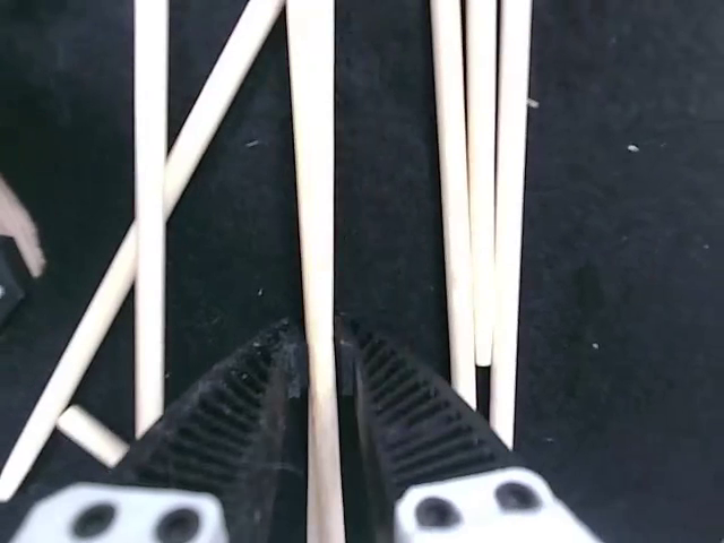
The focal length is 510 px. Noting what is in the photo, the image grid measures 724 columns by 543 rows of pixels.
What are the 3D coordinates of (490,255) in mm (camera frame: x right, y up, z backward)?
(31, 2, -117)

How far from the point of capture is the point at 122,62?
0.107 metres

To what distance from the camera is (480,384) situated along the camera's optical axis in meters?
0.127

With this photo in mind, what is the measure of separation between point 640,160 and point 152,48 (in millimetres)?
108

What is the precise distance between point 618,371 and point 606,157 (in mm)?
53

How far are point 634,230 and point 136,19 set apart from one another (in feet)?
0.385

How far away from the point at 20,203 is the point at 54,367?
1.52 inches

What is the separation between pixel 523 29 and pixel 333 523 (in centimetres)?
12.1

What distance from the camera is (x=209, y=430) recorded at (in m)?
0.091

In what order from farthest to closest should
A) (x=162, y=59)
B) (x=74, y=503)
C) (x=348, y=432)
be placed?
(x=348, y=432) → (x=162, y=59) → (x=74, y=503)

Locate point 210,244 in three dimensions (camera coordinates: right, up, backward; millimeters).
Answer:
(-33, 5, -116)

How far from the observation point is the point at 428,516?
0.249 feet

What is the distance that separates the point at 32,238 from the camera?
115mm

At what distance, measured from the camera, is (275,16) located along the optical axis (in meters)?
0.104

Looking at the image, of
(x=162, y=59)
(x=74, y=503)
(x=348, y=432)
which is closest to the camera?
(x=74, y=503)

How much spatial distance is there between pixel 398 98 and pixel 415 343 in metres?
0.056

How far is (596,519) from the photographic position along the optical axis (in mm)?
137

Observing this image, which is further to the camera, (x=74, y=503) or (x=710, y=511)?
(x=710, y=511)

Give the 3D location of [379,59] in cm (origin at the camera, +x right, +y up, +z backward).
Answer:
(0.5, 4.3, -10.9)

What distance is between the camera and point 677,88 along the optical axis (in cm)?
11.3

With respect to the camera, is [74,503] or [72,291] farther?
[72,291]

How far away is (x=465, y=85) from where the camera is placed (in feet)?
0.358
